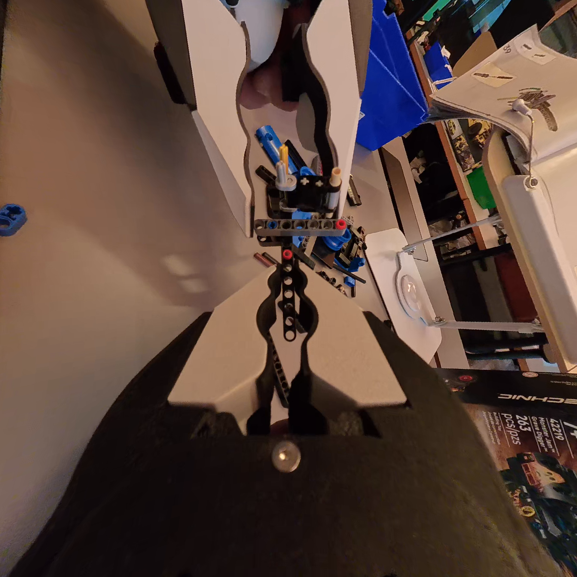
Query: The point at (301, 171) vs the point at (99, 373): is the first one nearer the camera? (Y/N)
Result: N
Query: What's the range from the camera to the point at (566, 135)? Give it in centimetres.
Result: about 23.7 cm
Query: So how far is the point at (566, 135) from the point at (448, 255)? Give it in centimetres.
Result: about 320.6 cm
Query: Estimate the camera's range to the point at (326, 49). Give it in centimetres.
Result: about 11.8 cm
Query: From the camera, how far is the point at (2, 392)? Give it in centimetres.
Result: about 10.7 cm
Query: distance from camera to the point at (151, 351)? Give it in centimetres.
Result: about 14.8 cm
Query: Estimate the distance between the camera and the point at (448, 255). Give it in centimetres.
Result: about 295.3 cm
